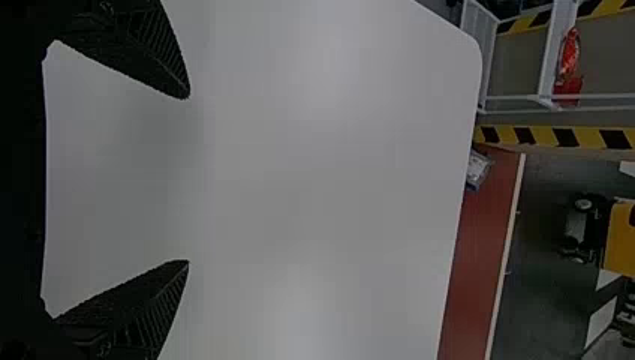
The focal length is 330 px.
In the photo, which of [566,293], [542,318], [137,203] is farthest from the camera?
[566,293]

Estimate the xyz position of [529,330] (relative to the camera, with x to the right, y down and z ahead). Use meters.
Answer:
(2.156, 1.547, 3.268)

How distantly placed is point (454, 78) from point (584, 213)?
4.336m

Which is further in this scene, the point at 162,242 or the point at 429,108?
the point at 429,108

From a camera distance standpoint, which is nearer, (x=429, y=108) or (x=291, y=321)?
(x=291, y=321)

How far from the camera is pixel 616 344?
598.1cm

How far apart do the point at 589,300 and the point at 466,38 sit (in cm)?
616.8

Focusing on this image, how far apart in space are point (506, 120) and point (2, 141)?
7.010 feet

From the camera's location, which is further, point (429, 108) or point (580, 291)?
point (580, 291)

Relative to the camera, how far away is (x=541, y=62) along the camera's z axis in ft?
5.657

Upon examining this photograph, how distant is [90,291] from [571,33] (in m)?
1.935

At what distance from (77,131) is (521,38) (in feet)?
7.201

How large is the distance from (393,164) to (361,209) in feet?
0.208

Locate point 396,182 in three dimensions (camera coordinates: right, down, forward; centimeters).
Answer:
(8.8, 0.4, 36.2)

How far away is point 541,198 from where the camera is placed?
116.63 inches

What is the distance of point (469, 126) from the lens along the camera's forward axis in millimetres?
436

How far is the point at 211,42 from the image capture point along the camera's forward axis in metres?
0.225

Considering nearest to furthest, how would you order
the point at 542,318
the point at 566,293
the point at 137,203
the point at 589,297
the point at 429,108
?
1. the point at 137,203
2. the point at 429,108
3. the point at 542,318
4. the point at 566,293
5. the point at 589,297

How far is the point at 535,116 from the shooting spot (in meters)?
1.729

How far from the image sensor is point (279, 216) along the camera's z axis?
0.908 ft

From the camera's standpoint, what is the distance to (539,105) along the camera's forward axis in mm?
1714

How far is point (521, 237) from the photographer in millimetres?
2798

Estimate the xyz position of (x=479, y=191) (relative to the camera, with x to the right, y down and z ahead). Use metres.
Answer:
(1.102, 0.085, 2.194)
